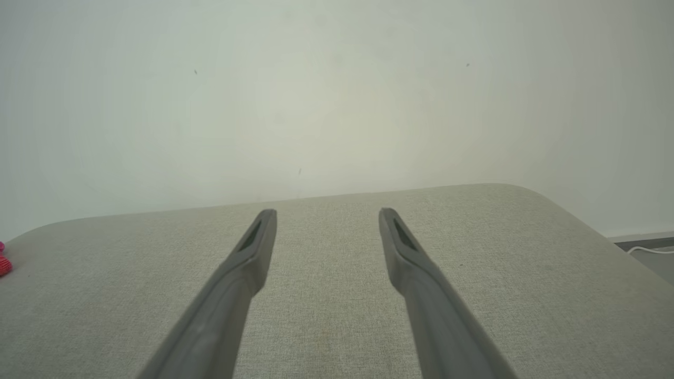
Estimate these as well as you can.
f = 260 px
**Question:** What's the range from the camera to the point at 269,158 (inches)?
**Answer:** It's roughly 23.8 in from the lens.

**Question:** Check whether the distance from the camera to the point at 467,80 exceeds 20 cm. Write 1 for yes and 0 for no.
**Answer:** 1

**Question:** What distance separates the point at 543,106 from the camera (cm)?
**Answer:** Looks like 53.2 cm.

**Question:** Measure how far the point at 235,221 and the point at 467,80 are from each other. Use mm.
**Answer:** I get 517 mm.

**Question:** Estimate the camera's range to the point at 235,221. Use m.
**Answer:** It's roughly 0.413 m from the lens.

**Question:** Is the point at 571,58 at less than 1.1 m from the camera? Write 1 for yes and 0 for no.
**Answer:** 1

